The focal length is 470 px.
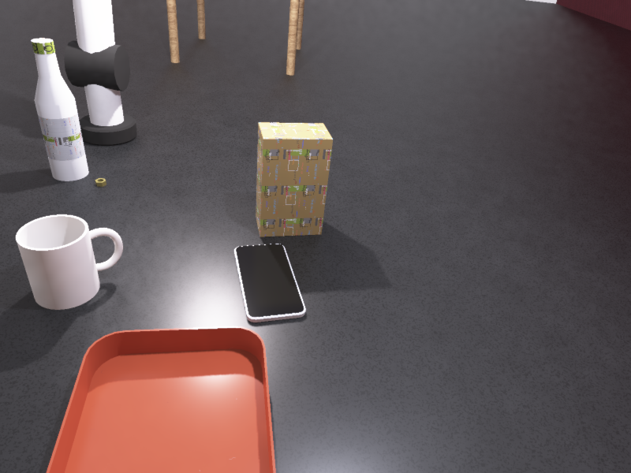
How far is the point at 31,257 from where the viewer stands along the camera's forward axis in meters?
0.54

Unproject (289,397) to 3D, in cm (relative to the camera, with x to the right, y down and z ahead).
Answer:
(-2.8, 17.3, 50.4)

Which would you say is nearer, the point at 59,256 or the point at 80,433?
the point at 80,433

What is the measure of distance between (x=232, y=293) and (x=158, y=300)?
0.09 metres

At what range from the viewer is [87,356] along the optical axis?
0.48 metres

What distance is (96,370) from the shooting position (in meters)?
0.51

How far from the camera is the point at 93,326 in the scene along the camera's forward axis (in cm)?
56.1

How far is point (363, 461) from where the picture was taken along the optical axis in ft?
1.48

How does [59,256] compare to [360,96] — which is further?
[360,96]

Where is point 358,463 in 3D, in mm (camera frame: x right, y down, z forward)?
(41, 217, 450)

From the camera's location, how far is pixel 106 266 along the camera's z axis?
618 millimetres

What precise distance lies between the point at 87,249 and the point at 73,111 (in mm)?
345

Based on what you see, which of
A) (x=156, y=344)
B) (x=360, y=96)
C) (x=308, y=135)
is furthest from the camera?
(x=360, y=96)

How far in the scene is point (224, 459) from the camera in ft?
1.44

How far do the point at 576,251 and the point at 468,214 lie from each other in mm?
189

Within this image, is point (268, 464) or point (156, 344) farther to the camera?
point (156, 344)

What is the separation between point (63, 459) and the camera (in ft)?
1.35

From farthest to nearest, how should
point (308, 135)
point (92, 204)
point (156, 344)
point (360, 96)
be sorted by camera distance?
point (360, 96), point (92, 204), point (308, 135), point (156, 344)

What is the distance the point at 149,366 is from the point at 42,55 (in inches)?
21.11

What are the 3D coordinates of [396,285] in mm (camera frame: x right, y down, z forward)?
(117, 71, 681)

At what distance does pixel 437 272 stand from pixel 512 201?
0.33 meters

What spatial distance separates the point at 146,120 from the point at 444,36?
1843mm

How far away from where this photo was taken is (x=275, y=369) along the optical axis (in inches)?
21.02
